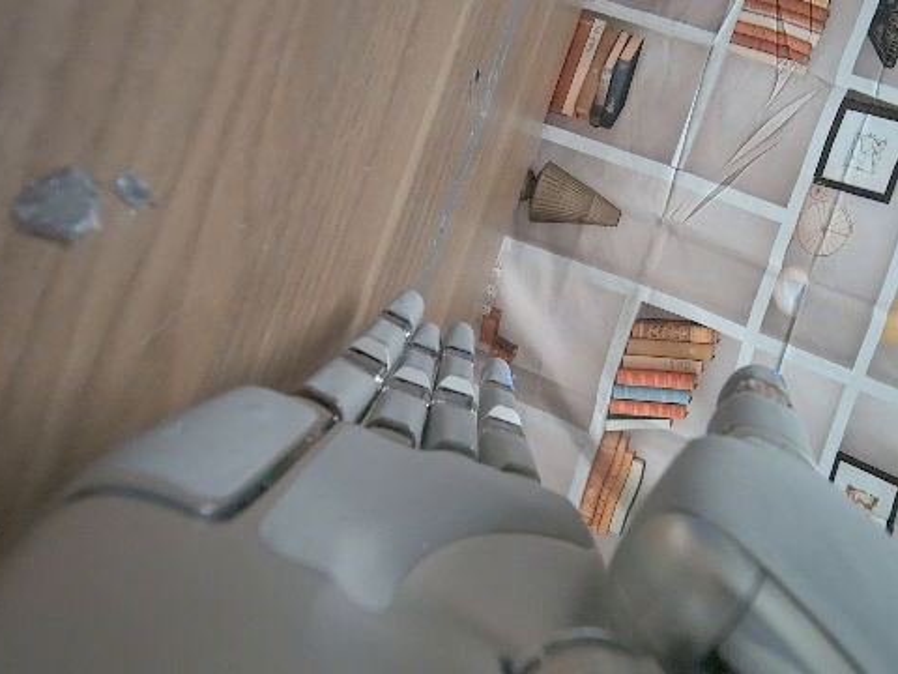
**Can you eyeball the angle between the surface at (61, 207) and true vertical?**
89°.

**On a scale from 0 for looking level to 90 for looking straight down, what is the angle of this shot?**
13°.

